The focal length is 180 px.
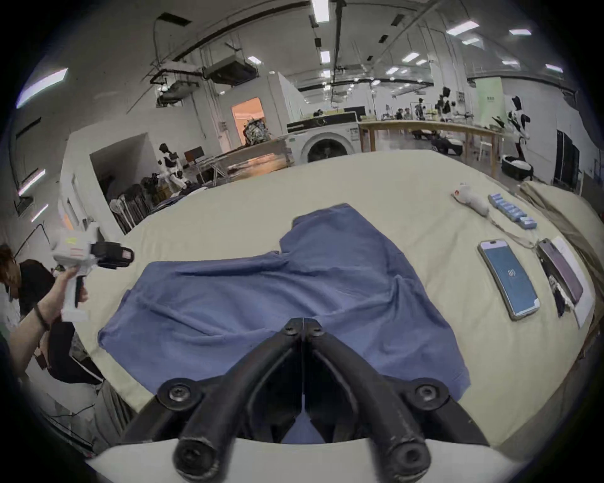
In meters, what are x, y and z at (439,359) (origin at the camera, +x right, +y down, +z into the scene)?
(0.140, 0.120, 0.119)

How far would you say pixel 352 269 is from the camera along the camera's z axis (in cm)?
24.4

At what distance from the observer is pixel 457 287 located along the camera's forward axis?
180mm

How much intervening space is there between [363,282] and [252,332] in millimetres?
155

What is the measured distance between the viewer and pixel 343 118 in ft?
3.90

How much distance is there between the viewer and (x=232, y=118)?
521.9cm

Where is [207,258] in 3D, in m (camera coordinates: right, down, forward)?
(-0.223, 0.041, 0.387)

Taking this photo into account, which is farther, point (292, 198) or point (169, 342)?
point (292, 198)

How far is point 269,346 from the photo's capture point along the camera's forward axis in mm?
82

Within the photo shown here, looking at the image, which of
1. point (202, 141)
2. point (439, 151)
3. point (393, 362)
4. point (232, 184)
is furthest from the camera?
point (202, 141)

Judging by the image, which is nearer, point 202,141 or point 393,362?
point 393,362

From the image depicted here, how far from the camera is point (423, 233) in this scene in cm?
28.3

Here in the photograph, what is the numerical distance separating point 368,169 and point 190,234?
2.310ft

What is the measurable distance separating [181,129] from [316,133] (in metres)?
5.79

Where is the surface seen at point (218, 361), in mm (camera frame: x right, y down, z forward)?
(-95, 137, 161)

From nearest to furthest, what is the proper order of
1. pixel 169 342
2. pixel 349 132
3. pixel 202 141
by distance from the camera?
pixel 169 342, pixel 349 132, pixel 202 141

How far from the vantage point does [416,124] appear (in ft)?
3.59

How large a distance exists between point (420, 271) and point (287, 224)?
0.30 metres

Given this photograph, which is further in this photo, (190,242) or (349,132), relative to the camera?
(349,132)

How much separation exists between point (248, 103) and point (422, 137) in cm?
618.1

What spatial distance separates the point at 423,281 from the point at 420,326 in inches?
2.75

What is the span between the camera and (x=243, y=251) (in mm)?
377

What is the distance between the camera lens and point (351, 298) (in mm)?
214
